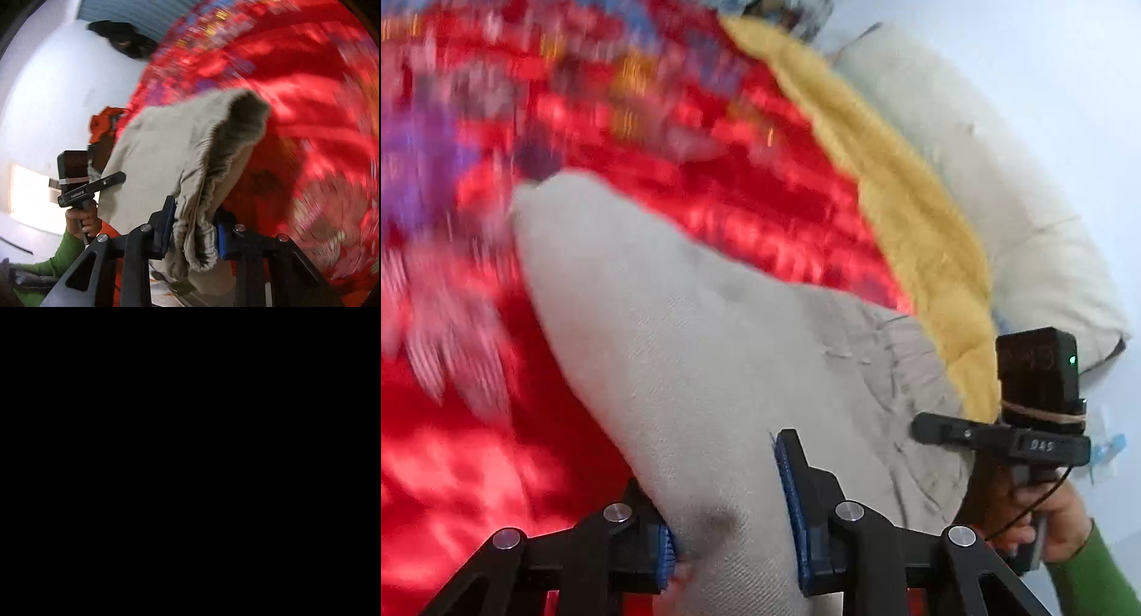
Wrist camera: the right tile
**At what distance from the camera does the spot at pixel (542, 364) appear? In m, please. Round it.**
~0.19 meters

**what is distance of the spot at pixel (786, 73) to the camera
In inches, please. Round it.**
~42 inches

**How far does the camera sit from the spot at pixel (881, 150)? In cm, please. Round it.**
~93 centimeters

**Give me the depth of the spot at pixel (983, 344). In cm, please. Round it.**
~65 centimeters

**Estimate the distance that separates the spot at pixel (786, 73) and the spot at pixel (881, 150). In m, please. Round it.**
~0.45 meters

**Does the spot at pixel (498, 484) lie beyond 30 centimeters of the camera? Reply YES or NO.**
NO

